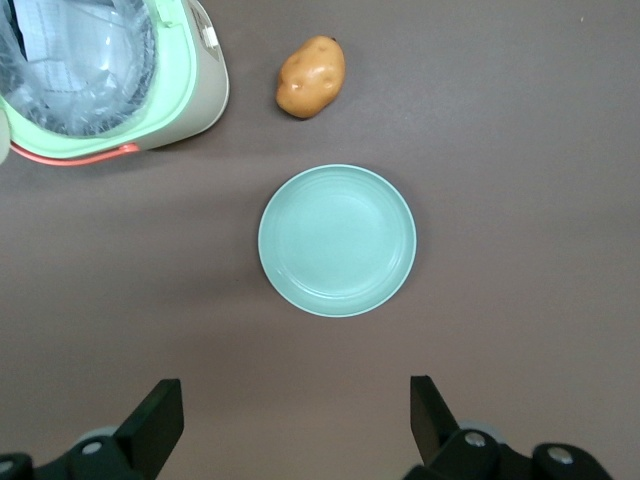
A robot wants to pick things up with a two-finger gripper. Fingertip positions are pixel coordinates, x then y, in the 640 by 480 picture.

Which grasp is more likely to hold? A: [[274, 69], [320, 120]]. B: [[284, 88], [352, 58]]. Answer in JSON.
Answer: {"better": "A", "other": "finger_hits_object"}

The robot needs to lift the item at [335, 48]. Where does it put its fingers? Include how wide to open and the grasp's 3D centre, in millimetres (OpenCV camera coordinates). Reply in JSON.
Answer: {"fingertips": [[285, 51], [338, 108]], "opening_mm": 87, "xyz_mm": [-14, -186, 444]}

